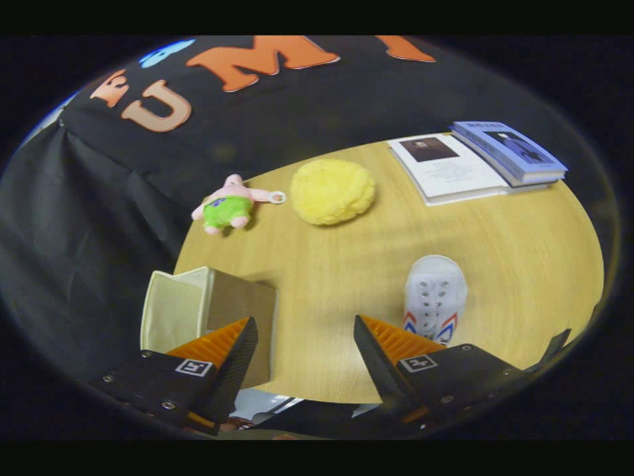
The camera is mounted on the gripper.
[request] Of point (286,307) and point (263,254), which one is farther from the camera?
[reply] point (263,254)
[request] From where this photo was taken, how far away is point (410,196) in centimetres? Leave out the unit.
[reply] 38.2
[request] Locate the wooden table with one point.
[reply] (337,277)
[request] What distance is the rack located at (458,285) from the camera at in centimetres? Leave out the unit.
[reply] no rack in this image
